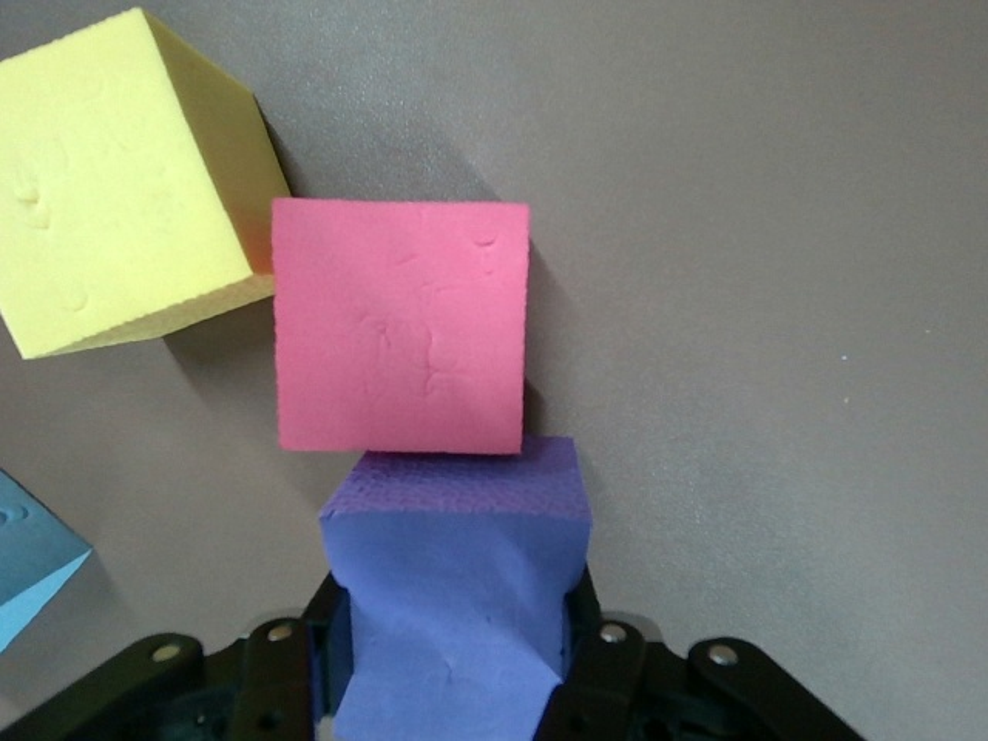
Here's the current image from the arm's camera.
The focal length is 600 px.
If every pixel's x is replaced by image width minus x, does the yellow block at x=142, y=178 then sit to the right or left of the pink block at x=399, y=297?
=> right
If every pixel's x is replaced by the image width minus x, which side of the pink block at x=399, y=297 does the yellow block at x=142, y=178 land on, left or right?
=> right
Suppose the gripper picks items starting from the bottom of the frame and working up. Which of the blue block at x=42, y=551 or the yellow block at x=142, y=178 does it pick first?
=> the blue block
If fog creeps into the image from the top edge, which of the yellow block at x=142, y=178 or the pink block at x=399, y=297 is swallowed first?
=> the yellow block
